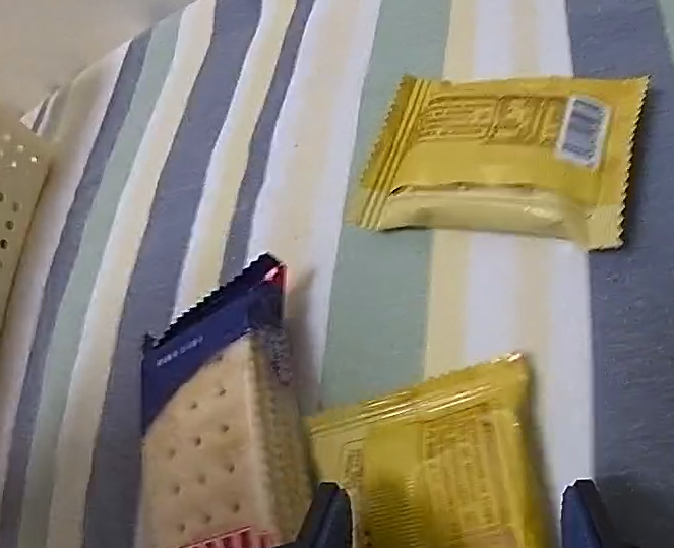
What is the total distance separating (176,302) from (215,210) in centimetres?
3.5

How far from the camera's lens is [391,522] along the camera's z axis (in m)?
0.132

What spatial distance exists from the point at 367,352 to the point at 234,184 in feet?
0.298

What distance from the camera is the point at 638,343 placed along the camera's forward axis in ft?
0.418

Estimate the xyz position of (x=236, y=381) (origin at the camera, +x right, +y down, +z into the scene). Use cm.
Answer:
(-2.5, 2.6, 15.4)

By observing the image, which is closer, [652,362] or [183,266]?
[652,362]

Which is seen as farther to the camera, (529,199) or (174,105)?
(174,105)

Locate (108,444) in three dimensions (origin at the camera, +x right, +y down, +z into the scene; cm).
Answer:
(-8.0, 5.5, 20.0)

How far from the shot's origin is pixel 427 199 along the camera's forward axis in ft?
0.536

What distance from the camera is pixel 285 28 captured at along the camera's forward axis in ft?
0.833

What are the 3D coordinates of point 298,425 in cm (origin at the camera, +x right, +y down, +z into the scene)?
(-1.0, 3.8, 15.6)

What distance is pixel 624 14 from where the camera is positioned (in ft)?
0.558

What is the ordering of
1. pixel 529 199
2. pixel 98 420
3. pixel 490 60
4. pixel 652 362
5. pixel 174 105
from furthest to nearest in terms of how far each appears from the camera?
1. pixel 174 105
2. pixel 98 420
3. pixel 490 60
4. pixel 529 199
5. pixel 652 362

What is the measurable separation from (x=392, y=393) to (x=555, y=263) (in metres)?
0.051

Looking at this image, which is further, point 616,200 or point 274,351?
point 274,351

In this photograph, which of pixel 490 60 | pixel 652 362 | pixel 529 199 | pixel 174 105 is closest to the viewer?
pixel 652 362

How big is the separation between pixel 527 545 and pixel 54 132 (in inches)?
12.90

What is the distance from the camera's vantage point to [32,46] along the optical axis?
1.085 feet

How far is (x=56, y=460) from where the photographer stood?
21.3cm

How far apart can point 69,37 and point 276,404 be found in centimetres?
28.1

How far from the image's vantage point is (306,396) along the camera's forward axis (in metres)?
0.167

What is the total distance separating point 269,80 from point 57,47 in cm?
18.0

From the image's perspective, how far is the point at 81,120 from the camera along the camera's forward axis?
318 mm
